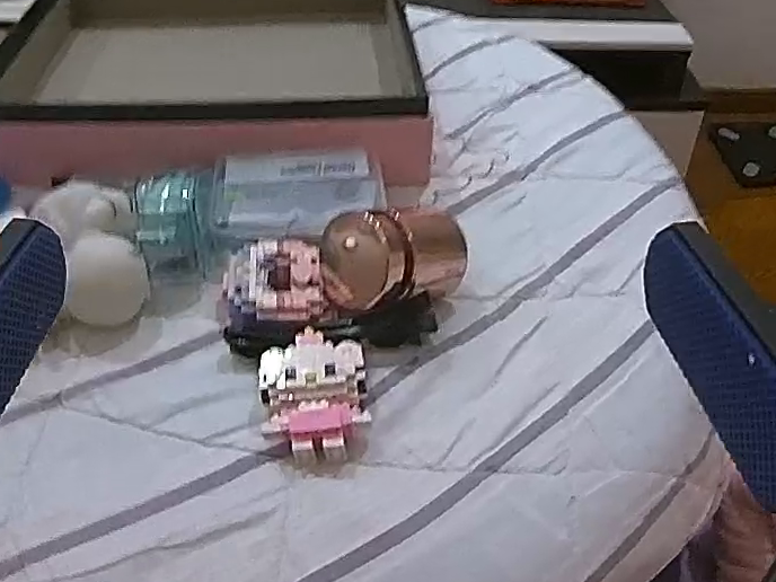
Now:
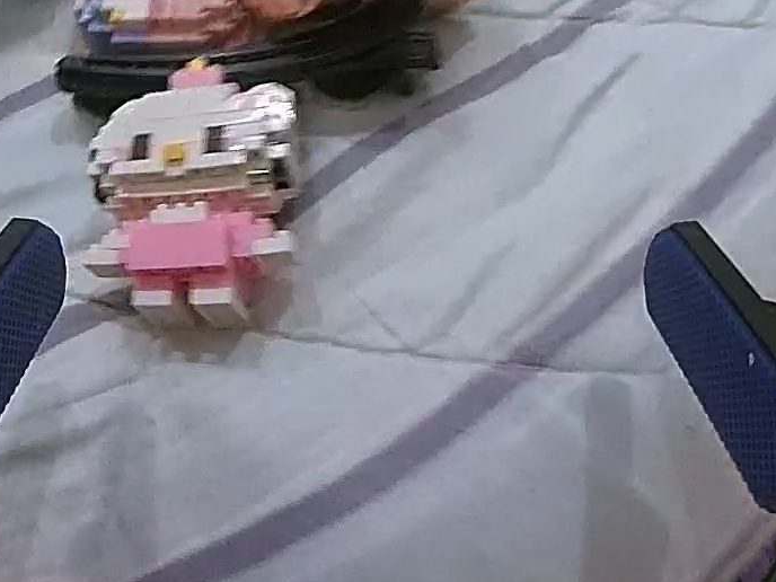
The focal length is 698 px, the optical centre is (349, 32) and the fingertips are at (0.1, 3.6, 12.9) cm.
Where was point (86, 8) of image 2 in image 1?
[236, 298]
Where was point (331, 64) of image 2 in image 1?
[378, 330]
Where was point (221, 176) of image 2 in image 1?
[334, 387]
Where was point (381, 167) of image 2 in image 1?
[408, 382]
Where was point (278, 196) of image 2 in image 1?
[360, 396]
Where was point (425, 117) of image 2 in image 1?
[430, 357]
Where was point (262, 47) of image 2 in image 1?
[341, 322]
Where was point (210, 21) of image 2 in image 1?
[311, 308]
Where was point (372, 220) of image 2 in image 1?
[406, 407]
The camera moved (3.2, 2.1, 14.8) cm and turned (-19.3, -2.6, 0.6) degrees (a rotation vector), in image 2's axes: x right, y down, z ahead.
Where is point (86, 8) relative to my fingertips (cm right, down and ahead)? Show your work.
Match in image 1: (236, 298)
Lens distortion: noticeable, but triangulation still works here
Corrected for the turn = (236, 298) rotated by (19.3, 2.6, -0.6) degrees = (276, 51)
Disparity in x = 276 - 86 = 190 px
Pixels from centre = 276 - 349 = -73 px
Depth = (focal length * move right - pixels from centre * move ahead) / disparity = (698 * 3.2 - (-73) * 14.8) / 190 = (2233.6 - (-1080.4)) / 190 = 3314 / 190 = 17.4 cm
Right of the camera: about -6.9 cm
Down from the camera: about -0.6 cm
Offset = (right, down, depth) - fingertips = (-6.9, -0.6, 17.4) - (0.1, 3.6, 12.9) = (-7.0, -4.2, 4.5) cm
Between the fingers? no
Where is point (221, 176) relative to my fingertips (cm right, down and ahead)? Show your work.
Match in image 1: (334, 387)
Lens distortion: noticeable, but triangulation still works here
Corrected for the turn = (334, 387) rotated by (19.3, 2.6, -0.6) degrees = (368, 126)
Disparity in x = 368 - 221 = 147 px
Pixels from centre = 368 - 349 = 19 px
Depth = (focal length * move right - pixels from centre * move ahead) / disparity = (698 * 3.2 - 19 * 14.8) / 147 = (2233.6 - 281.2) / 147 = 1952.4 / 147 = 13.3 cm
Right of the camera = (x - centre x) * depth / focal length = (221 - 349) * 13.3 / 698 = -2.4 cm
Down from the camera = (y - centre y) * depth / focal length = (176 - 32) * 13.3 / 698 = 2.7 cm
Offset = (right, down, depth) - fingertips = (-2.4, 2.7, 13.3) - (0.1, 3.6, 12.9) = (-2.5, -0.9, 0.4) cm
Between the fingers? maybe
